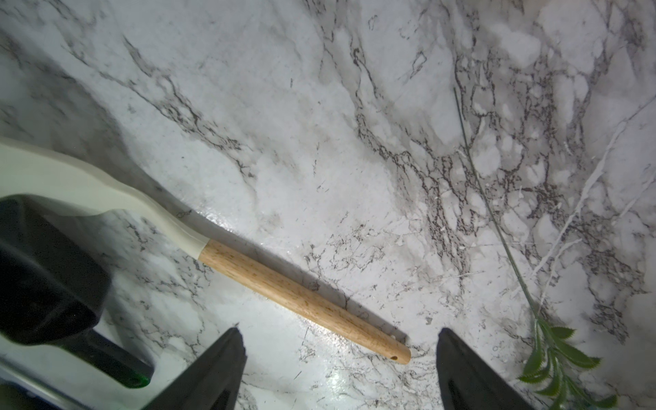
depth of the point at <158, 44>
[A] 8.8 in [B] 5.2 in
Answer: [B]
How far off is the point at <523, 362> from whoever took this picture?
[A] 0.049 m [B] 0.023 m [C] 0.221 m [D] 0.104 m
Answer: [C]
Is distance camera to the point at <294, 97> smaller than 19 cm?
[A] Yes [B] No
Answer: [A]
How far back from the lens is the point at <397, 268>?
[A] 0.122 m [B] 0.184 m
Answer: [B]
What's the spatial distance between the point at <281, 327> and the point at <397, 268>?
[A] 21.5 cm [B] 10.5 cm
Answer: [B]
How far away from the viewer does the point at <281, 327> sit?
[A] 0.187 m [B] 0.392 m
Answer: [A]
